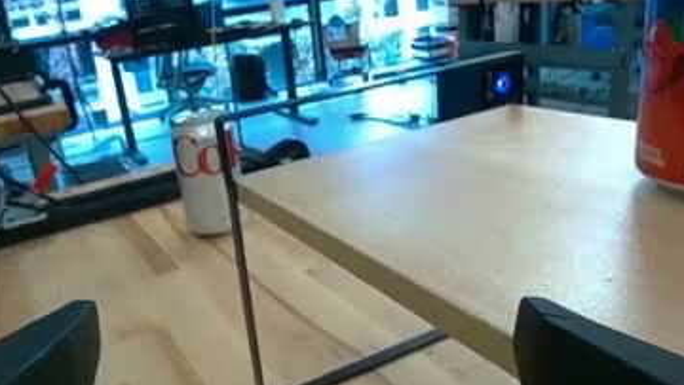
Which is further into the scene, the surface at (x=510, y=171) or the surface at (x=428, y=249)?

the surface at (x=510, y=171)

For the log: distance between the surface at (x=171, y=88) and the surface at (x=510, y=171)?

3902 mm

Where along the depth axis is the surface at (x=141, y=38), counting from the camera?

3761 mm

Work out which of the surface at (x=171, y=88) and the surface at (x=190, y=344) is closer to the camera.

the surface at (x=190, y=344)

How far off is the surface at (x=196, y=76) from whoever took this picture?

4003 mm

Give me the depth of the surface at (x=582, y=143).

327 mm

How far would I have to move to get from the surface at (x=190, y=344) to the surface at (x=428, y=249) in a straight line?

275 mm

